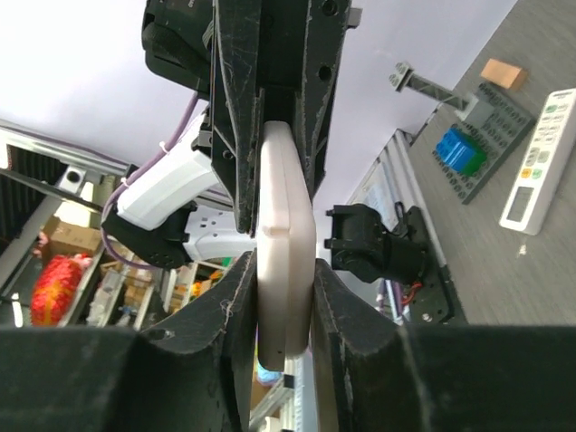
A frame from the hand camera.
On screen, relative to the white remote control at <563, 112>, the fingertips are lower.
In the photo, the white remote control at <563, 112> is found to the right of the gripper.
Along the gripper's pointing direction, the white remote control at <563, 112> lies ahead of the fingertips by 23.6 centimetres.
